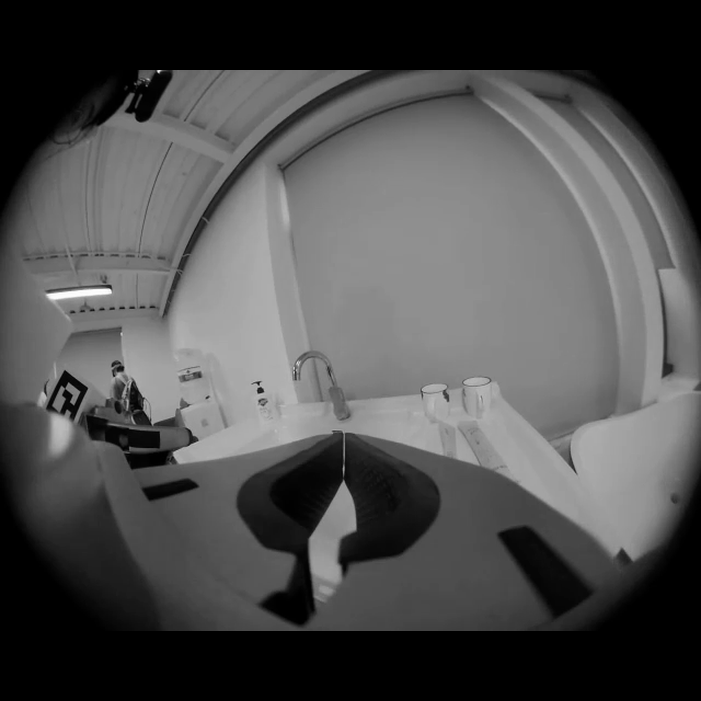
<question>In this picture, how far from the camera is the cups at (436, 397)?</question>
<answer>Its depth is about 0.395 meters.</answer>
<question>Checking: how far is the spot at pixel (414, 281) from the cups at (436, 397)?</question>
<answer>Roughly 0.452 meters.</answer>
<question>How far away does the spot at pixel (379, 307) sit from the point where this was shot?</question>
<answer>Somewhere near 0.676 meters.</answer>
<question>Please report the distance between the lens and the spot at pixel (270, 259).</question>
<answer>Close to 0.722 meters.</answer>
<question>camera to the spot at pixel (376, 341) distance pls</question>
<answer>Estimated at 0.699 meters.</answer>
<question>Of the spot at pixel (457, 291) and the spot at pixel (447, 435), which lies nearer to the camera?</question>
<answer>That would be the spot at pixel (447, 435).</answer>
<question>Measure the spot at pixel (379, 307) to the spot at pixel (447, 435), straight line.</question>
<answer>They're about 0.527 meters apart.</answer>
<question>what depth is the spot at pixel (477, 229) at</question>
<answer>I'd estimate 0.459 meters.</answer>
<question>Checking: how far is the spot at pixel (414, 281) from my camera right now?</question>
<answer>It's about 0.602 meters away.</answer>
